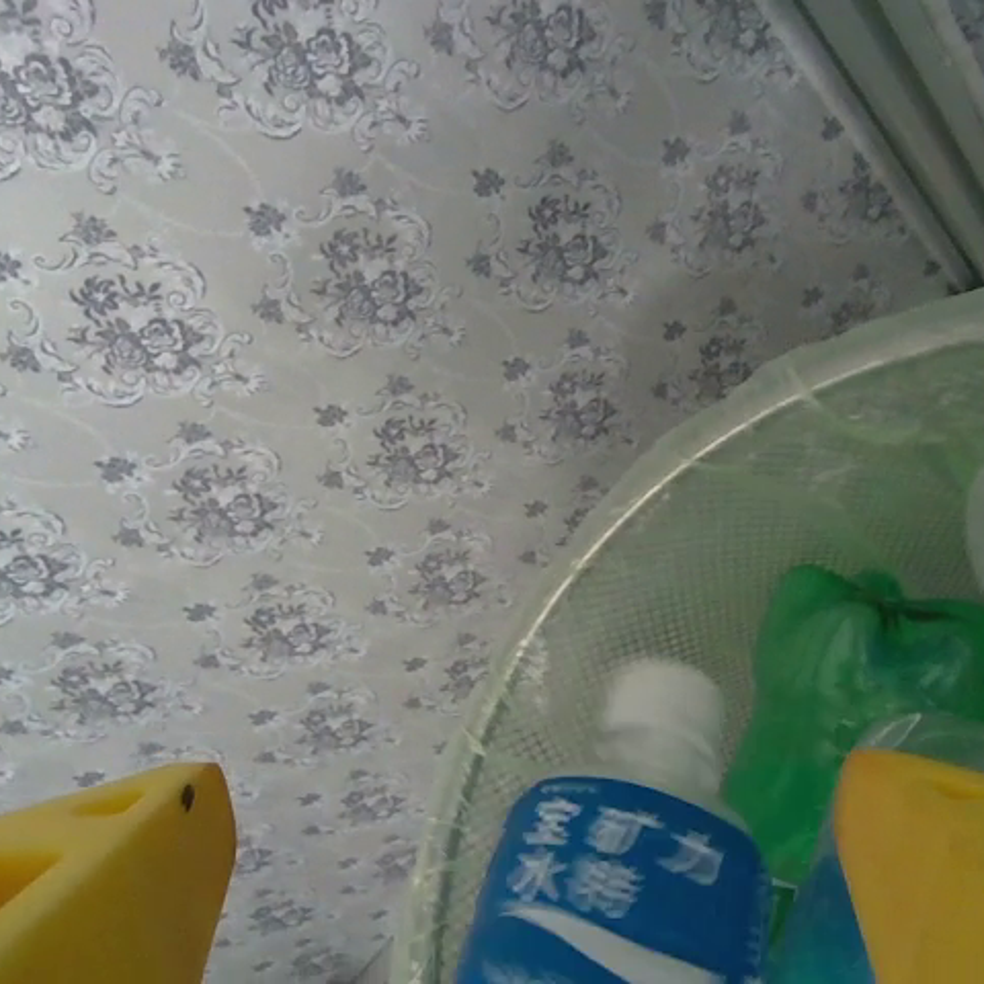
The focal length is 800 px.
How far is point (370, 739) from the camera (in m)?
0.475
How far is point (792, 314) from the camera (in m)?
0.425
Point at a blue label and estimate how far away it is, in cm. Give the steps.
Pixel: (616, 884)
Edge pixels: (486, 879), (763, 879)
Span in the image = 763 - 486 = 277 px
Real span ~ 5.9 cm
Distance = focal length * real span / span in the image = 800 * 5.9 / 277 = 17.0 cm
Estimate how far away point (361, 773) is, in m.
0.491
